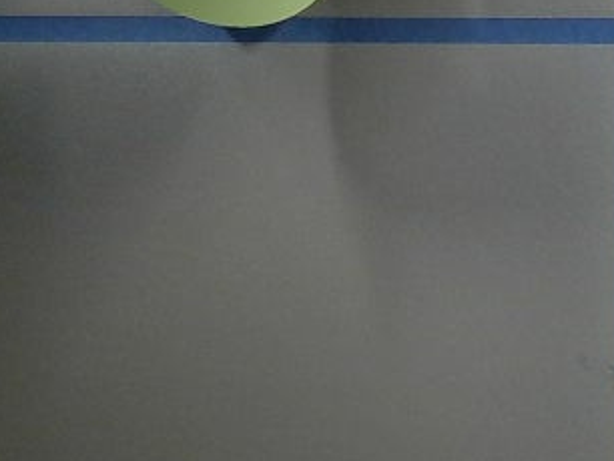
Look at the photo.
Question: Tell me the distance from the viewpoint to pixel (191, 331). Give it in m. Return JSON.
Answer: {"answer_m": 0.362}

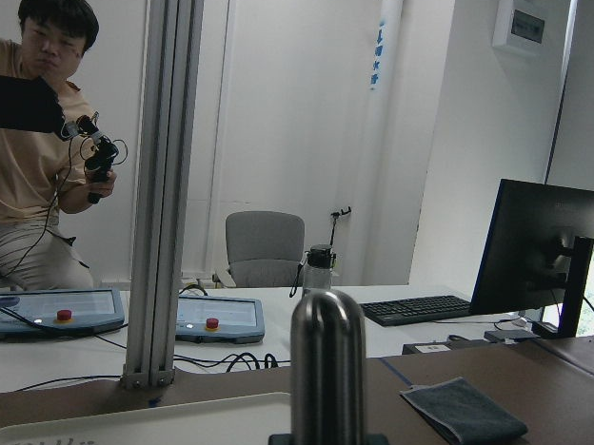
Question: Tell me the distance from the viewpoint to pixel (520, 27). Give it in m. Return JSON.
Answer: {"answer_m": 2.321}

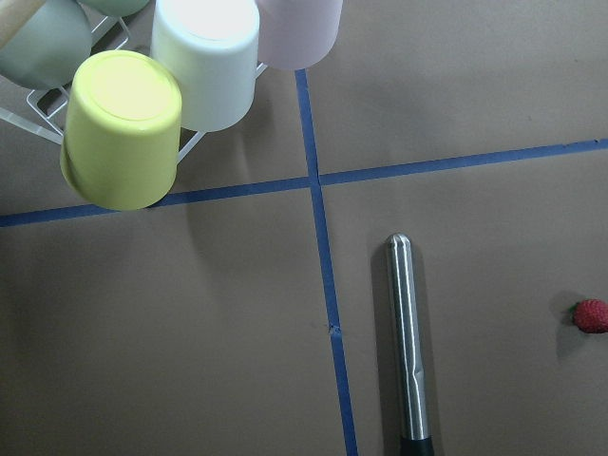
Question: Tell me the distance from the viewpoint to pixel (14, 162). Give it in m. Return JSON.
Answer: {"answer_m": 0.385}

